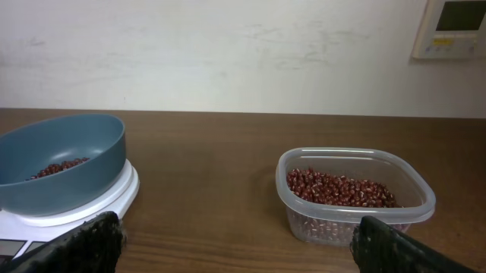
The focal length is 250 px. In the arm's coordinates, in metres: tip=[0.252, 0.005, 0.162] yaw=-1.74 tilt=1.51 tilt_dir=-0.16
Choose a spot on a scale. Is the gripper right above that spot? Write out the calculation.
Scale: at (26, 230)
Where the gripper would land: below the image
Offset right in the image ≈ -0.252 m
Offset up in the image ≈ 0.127 m
Image right, in the arm's axes = (cos(yaw), sin(yaw)) = (cos(-1.74), sin(-1.74)) = (-0.168, -0.986)
Image up, in the arm's axes = (-sin(yaw), cos(yaw)) = (0.986, -0.168)
Move = offset right · image right + offset up · image up = -0.252 · (-0.168, -0.986) + 0.127 · (0.986, -0.168) = (0.168, 0.227) m
Goal = tip + move = (0.252, 0.005) + (0.168, 0.227) = (0.420, 0.232) m
Distance to move = √(0.168² + 0.227²) = 0.282 m
Lined up (within 0.02 m)? 0.282 ≥ 0.02, so no
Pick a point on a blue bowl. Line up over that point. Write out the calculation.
Blue bowl: at (55, 140)
Where the gripper would land: below the image
Offset right in the image ≈ -0.282 m
Offset up in the image ≈ 0.248 m
Image right, in the arm's axes = (cos(yaw), sin(yaw)) = (cos(-1.74), sin(-1.74)) = (-0.168, -0.986)
Image up, in the arm's axes = (-sin(yaw), cos(yaw)) = (0.986, -0.168)
Move = offset right · image right + offset up · image up = -0.282 · (-0.168, -0.986) + 0.248 · (0.986, -0.168) = (0.292, 0.236) m
Goal = tip + move = (0.252, 0.005) + (0.292, 0.236) = (0.544, 0.241) m
Distance to move = √(0.292² + 0.236²) = 0.375 m
Lined up before moving (within 0.02 m)? 0.375 ≥ 0.02, so no
